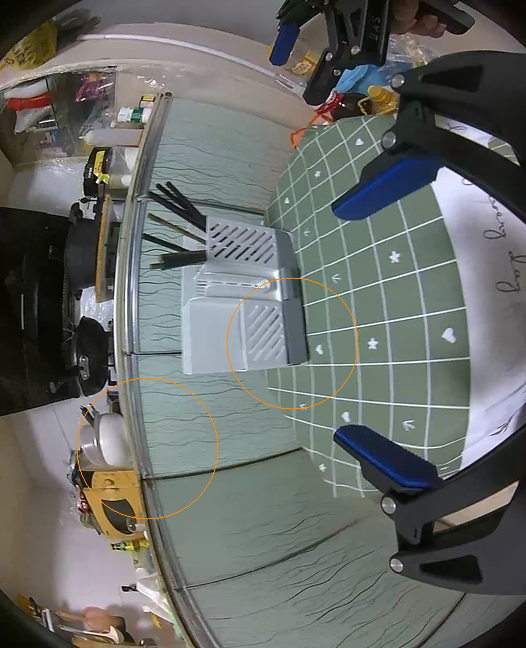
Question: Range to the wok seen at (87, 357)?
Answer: Looks like 27.8 inches.

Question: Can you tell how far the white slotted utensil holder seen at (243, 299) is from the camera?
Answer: Roughly 14.2 inches.

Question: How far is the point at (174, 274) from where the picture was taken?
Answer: I'd say 26.2 inches.

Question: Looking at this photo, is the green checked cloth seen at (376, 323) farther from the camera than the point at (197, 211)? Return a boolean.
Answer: False

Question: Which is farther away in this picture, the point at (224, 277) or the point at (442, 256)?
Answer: the point at (224, 277)

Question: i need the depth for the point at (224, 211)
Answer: Maybe 27.8 inches.

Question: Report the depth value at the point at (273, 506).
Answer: Roughly 24.7 inches.

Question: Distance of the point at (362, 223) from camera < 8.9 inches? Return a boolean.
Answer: False

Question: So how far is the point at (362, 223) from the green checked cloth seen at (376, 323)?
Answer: approx 5.2 inches

